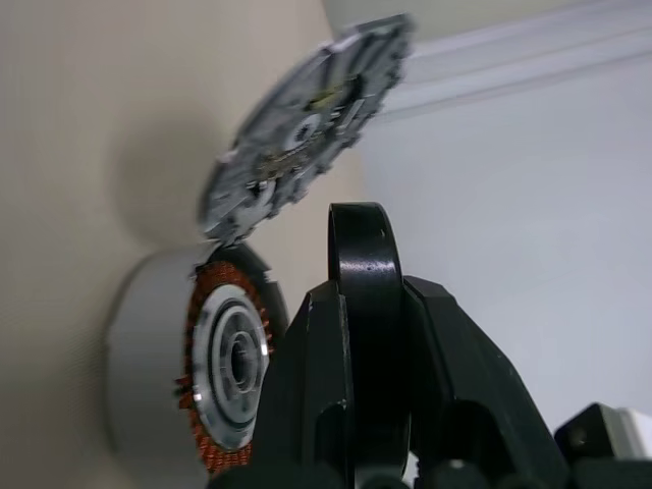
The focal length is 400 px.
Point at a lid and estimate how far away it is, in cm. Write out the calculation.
Location: (313, 116)
Edge pixels: (203, 228), (408, 19)
Size in pixels = √((408 - 203)² + (228 - 19)²) = 293 px
True size ≈ 8.6 cm
Distance from the camera = focal length · true size / size in pixels = 400 · 8.6 / 293 = 11.7 cm
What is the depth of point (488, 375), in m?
0.06
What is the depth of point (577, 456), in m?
0.19
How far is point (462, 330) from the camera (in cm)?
7.1
